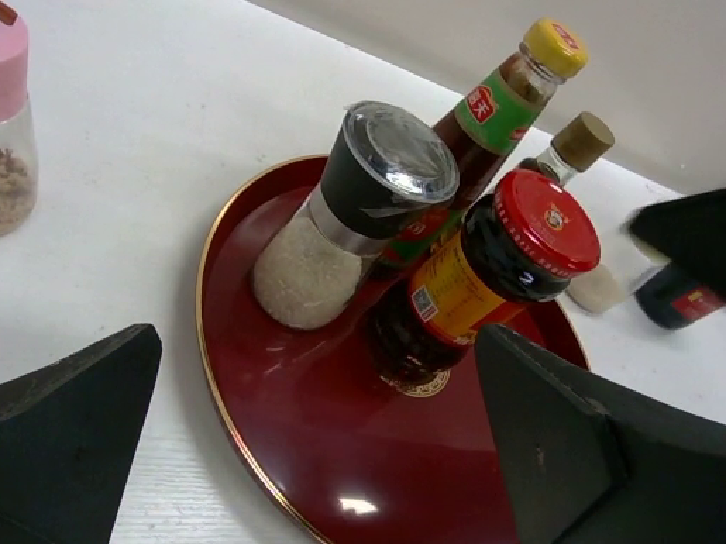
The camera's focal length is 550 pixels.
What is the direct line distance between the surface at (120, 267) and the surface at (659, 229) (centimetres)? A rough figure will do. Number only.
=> 27
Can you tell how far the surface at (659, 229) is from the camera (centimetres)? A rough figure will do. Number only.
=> 22
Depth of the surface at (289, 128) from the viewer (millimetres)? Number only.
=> 444
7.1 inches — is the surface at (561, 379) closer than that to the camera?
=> yep
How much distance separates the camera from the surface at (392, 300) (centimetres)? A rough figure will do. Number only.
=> 35
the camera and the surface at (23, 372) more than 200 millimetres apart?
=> yep
